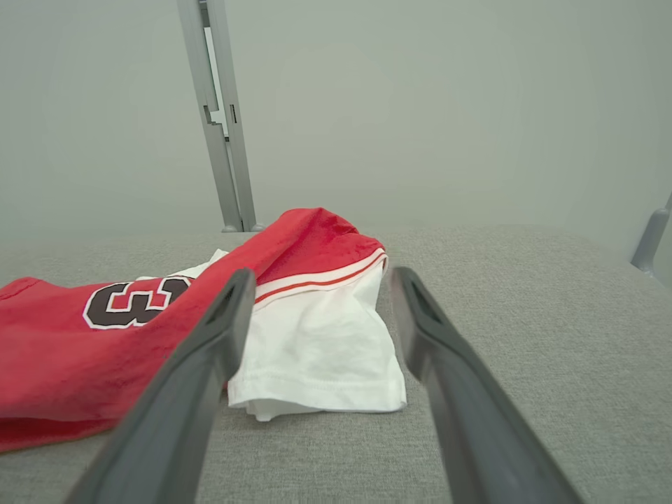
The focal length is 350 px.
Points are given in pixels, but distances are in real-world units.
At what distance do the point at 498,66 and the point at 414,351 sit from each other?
0.740 metres

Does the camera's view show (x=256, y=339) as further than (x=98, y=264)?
No

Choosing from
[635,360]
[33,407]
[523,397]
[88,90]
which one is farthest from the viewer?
[88,90]

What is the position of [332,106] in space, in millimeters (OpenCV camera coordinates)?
(-8, -287, 677)

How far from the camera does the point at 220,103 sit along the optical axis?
26.26 inches

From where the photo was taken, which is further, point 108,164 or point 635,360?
point 108,164

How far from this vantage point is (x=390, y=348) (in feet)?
0.822

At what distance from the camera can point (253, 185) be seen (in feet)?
2.456

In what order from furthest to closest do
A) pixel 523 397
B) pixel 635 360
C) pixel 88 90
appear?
1. pixel 88 90
2. pixel 635 360
3. pixel 523 397

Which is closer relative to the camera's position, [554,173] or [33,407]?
[33,407]

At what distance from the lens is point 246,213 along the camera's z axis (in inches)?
30.74

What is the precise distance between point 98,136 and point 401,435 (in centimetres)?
79.9

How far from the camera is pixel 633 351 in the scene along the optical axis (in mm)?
273

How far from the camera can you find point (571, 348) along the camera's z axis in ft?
0.898

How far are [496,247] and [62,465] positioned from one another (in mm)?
441

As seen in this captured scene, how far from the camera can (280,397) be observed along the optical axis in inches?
8.29

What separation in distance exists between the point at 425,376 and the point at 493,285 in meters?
0.293

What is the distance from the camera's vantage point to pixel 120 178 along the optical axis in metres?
0.727

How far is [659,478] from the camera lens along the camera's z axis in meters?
0.192

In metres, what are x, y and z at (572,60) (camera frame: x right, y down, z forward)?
(0.443, -0.359, 0.662)

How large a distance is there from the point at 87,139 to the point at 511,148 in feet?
2.913

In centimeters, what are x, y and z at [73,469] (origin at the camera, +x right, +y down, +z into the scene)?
(-15.4, 12.9, 18.8)

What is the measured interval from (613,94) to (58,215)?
1.223m
